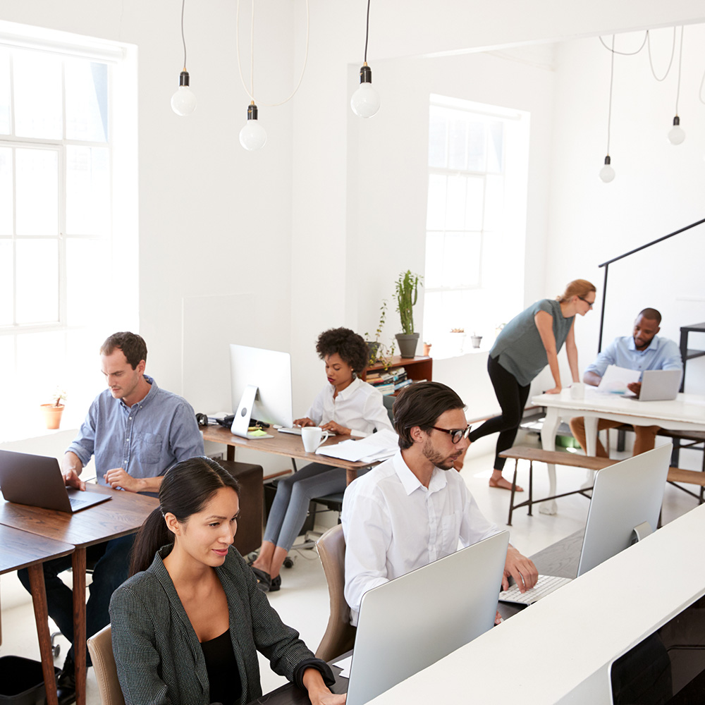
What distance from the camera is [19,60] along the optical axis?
13.1 feet

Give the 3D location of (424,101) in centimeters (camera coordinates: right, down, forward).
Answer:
(54, -187, 610)

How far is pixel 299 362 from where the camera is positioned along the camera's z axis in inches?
214

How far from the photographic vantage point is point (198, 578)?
1.98 meters

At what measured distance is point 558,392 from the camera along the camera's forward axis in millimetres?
5629

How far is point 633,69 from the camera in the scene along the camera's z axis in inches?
275

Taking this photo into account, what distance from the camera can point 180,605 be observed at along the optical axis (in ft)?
6.23

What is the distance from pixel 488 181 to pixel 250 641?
5.86 meters

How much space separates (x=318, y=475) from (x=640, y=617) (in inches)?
119

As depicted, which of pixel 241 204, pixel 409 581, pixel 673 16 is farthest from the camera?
pixel 241 204

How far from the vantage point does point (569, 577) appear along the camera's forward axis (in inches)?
98.2

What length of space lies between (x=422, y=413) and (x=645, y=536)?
2.28 feet

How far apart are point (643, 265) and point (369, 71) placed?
4.48 metres

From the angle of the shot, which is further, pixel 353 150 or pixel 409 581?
pixel 353 150

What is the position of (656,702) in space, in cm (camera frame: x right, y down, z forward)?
(46, 53, 125)

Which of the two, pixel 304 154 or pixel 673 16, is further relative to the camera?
pixel 304 154

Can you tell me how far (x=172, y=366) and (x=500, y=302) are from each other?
12.2ft

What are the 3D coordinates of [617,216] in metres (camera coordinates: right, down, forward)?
(2.33, -1.19, 7.18)

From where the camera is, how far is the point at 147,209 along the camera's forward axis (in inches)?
176

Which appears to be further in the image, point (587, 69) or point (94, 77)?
point (587, 69)

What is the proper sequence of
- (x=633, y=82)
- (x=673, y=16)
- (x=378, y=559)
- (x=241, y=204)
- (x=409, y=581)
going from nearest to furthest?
1. (x=409, y=581)
2. (x=378, y=559)
3. (x=673, y=16)
4. (x=241, y=204)
5. (x=633, y=82)

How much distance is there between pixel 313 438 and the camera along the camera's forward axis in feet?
13.2

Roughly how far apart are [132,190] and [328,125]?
1.34m
